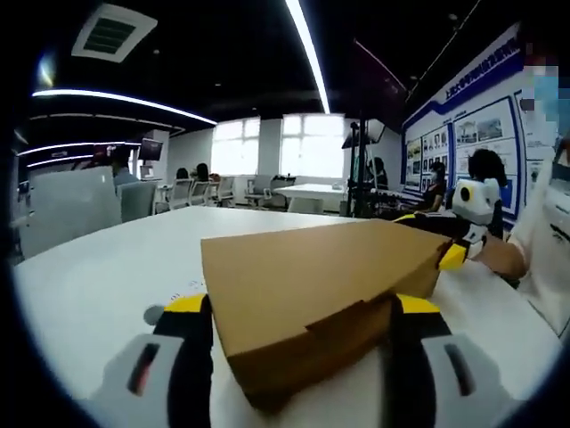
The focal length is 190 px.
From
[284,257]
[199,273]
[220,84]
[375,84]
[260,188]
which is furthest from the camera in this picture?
[260,188]

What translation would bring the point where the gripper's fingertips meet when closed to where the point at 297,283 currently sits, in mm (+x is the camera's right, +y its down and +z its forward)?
(1, -9, -14)

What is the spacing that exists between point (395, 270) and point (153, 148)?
3.74 metres

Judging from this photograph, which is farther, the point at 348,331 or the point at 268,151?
the point at 268,151

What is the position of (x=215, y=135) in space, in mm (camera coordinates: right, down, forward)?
(-2562, -2484, 4951)

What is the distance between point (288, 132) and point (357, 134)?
350.8cm

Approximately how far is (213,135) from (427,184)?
567.9 centimetres

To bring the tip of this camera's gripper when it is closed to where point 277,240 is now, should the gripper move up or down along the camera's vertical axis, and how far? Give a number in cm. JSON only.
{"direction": "up", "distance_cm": 2.7}

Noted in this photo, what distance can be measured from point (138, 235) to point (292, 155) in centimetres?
475.0

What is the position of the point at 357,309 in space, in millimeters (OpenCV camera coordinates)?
(33, 52, 92)

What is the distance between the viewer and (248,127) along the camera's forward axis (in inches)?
189.39

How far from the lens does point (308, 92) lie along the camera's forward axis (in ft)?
11.24

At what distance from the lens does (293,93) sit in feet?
11.40

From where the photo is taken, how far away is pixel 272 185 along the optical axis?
455.4 centimetres

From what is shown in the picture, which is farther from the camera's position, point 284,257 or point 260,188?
point 260,188

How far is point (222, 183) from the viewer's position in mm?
4091

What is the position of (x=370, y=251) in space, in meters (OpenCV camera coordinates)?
(0.065, 0.032, 0.162)

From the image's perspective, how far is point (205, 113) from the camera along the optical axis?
4.13 m

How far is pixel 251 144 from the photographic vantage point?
487.0 cm

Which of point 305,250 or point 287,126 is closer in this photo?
point 305,250

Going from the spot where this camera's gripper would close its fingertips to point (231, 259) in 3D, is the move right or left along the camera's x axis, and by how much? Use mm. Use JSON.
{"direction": "left", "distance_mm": 51}

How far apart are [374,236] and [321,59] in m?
3.04

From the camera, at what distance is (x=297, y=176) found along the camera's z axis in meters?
4.89

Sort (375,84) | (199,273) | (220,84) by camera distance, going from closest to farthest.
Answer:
1. (199,273)
2. (375,84)
3. (220,84)

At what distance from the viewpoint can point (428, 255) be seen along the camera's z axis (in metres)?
0.15

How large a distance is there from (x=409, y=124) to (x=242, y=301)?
16.190ft

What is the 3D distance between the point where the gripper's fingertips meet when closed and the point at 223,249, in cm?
7.7
